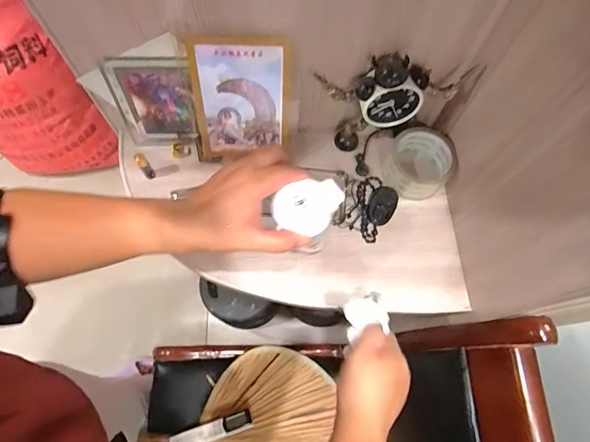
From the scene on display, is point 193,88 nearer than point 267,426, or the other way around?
point 193,88

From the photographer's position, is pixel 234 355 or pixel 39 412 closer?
pixel 39 412

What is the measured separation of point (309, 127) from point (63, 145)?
3.520 feet

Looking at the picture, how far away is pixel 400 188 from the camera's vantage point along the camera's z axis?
1.709 feet

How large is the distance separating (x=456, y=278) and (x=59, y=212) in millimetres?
449

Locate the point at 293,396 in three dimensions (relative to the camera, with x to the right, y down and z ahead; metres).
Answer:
(-0.003, 0.351, 0.736)

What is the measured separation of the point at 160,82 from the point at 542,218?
0.442 meters

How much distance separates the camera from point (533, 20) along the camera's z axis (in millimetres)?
342

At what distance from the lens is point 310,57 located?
0.452m

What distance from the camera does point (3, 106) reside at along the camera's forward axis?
3.545 ft

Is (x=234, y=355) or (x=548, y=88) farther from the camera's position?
(x=234, y=355)

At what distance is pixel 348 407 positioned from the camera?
321 mm

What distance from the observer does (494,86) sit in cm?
40.7

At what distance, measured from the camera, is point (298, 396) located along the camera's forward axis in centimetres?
73.5

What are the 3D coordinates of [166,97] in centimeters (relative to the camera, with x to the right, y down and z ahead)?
(-16.4, -15.7, 46.9)

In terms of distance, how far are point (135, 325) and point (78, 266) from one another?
1.014 meters

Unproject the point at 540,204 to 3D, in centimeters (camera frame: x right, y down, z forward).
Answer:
(22.6, -1.6, 34.1)

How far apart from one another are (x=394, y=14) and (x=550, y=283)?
0.304 metres

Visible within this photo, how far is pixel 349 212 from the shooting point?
1.678 feet

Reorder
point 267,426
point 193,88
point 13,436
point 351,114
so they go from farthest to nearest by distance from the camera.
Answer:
point 267,426
point 351,114
point 193,88
point 13,436

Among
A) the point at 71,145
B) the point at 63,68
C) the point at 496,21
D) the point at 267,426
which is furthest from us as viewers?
the point at 71,145

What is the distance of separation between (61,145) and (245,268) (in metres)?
1.104

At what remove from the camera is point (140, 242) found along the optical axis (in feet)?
1.088
